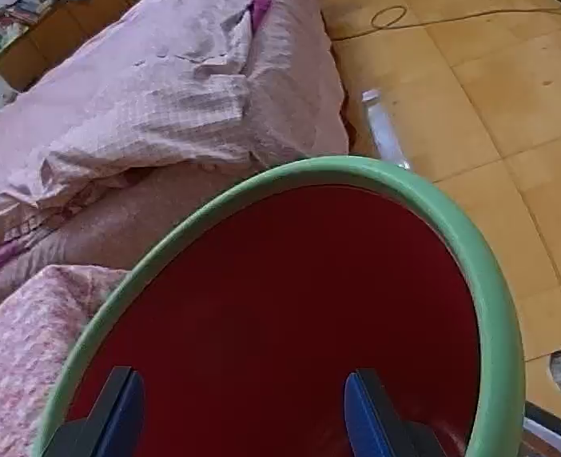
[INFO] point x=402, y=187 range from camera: 20.7 centimeters
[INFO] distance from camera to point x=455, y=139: 116.2 centimeters
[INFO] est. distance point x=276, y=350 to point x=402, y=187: 16.3 centimeters
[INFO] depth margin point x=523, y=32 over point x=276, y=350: 101.7 centimeters
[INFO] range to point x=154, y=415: 29.3 centimeters
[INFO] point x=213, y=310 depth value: 31.0 centimeters
